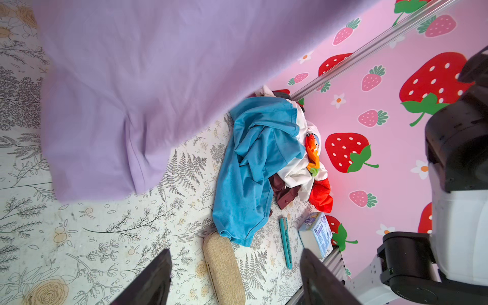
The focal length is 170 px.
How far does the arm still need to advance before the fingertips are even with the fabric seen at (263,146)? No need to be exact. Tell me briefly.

37cm or so.

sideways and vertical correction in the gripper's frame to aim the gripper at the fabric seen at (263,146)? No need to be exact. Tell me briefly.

It's 7cm right and 10cm down in the gripper's frame.

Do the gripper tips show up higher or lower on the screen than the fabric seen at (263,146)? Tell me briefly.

The gripper tips are lower in the image.

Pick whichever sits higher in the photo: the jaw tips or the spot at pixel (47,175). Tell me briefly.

In the photo, the spot at pixel (47,175) appears higher than the jaw tips.

